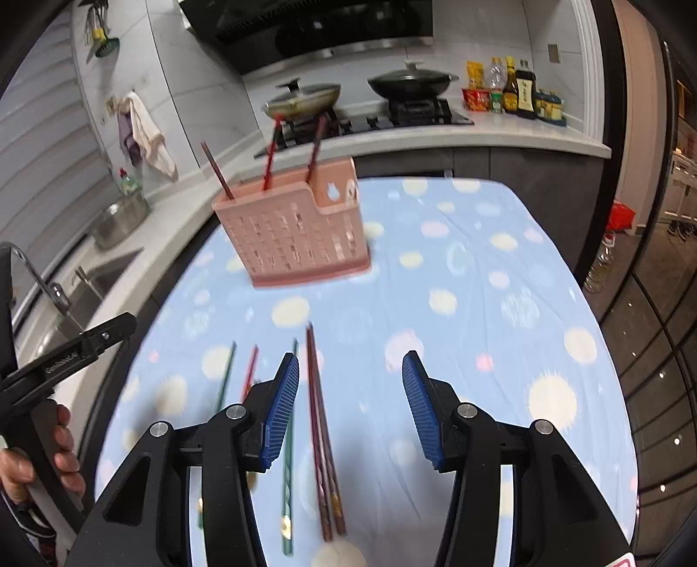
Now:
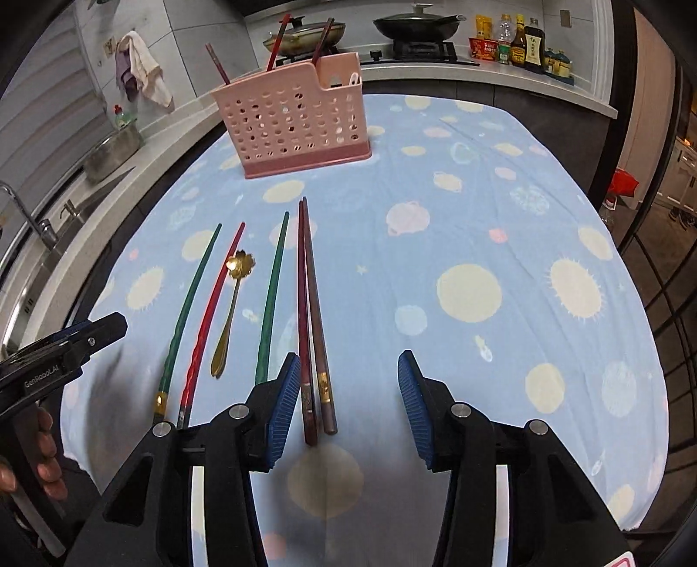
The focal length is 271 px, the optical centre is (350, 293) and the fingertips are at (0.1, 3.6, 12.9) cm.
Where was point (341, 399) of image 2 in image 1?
[348, 511]
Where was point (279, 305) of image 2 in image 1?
[297, 438]
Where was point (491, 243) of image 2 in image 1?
[478, 372]
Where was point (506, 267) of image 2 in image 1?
[489, 395]
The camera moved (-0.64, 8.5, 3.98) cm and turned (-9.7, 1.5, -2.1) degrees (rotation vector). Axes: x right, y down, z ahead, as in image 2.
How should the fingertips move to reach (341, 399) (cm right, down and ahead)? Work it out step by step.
Same point in image 1: (348, 511)
Lens distortion: too large to triangulate
Estimated depth ≈ 15.9 cm
Right of the camera ≈ -0.6 cm
Down from the camera ≈ 6.5 cm
From the fingertips = (right, down, depth) - fingertips = (-0.6, 6.5, 15.9) - (0.1, 3.6, 12.9) = (-0.7, 2.9, 3.0) cm
Between the fingers? no
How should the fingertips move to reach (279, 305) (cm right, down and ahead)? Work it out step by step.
Same point in image 1: (297, 438)
Lens distortion: too large to triangulate
Estimated depth ≈ 20.7 cm
Right of the camera = (x - centre x) · depth / focal length = (279 - 350) · 20.7 / 271 = -5.4 cm
Down from the camera = (y - centre y) · depth / focal length = (305 - 293) · 20.7 / 271 = 0.9 cm
From the fingertips = (right, down, depth) - fingertips = (-5.4, 0.9, 20.7) - (0.1, 3.6, 12.9) = (-5.5, -2.7, 7.8) cm
Between the fingers? no
